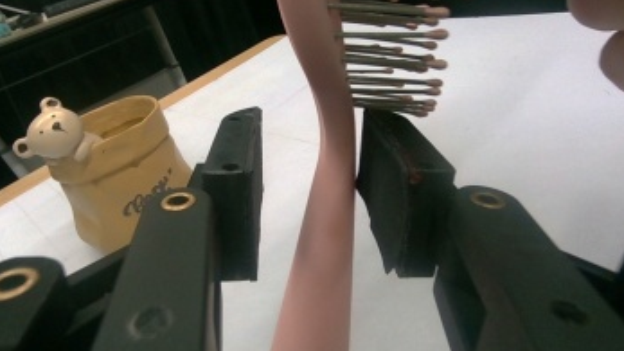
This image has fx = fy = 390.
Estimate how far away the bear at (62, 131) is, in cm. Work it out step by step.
Physical span ≈ 2.8 cm
Endpoints: (43, 156), (76, 114)
Apparent span = √((76 − 43)² + (156 − 114)²) = 53 px
Depth = focal length × physical span ÷ apparent span = 390 × 2.8 ÷ 53 = 20.6 cm
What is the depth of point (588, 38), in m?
0.33
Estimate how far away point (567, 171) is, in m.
0.22
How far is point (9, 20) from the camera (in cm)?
115.8
